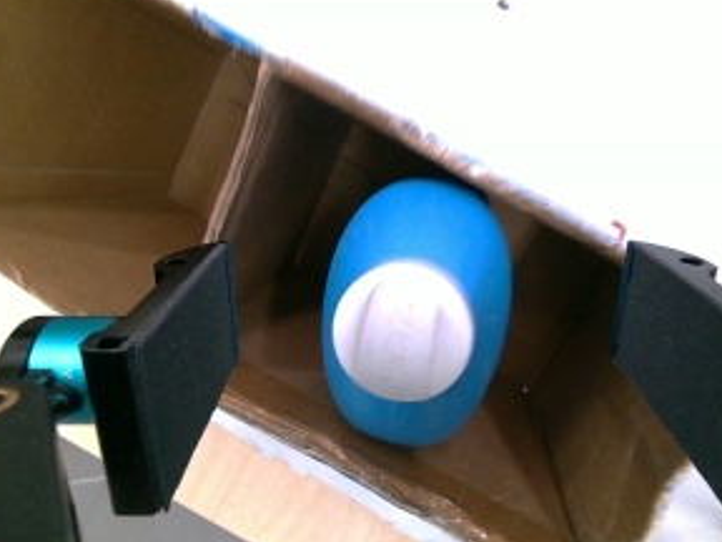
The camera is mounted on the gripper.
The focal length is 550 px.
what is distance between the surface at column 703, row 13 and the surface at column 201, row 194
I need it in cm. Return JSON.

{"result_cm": 29.0}

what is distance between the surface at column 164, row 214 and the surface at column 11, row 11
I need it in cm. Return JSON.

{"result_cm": 13.2}

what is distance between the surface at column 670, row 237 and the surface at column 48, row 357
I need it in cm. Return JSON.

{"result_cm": 30.2}

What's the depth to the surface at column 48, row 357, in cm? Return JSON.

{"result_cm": 7.9}

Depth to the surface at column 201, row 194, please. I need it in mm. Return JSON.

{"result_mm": 329}

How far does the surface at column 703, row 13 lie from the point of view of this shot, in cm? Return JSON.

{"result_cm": 26.8}

